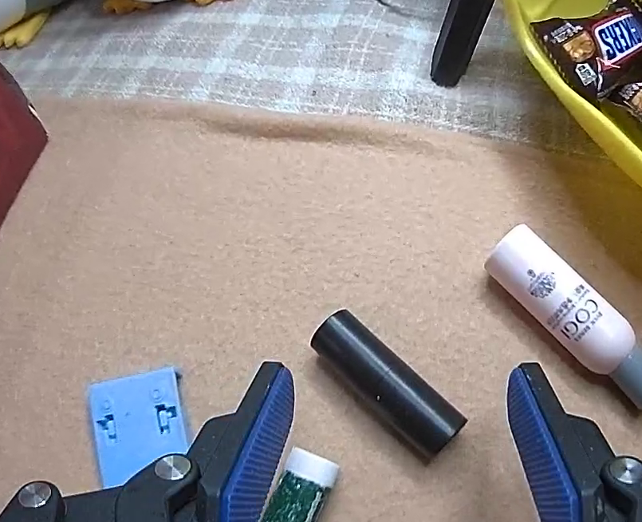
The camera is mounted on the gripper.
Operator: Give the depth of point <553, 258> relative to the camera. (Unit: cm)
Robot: 14.0 cm.
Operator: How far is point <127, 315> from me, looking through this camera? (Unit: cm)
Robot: 18.0 cm.
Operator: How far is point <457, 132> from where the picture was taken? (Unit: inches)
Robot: 7.5 in.
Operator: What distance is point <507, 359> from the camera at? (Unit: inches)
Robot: 5.8 in.
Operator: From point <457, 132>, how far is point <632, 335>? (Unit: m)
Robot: 0.106 m.
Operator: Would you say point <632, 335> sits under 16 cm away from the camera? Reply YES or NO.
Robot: YES.
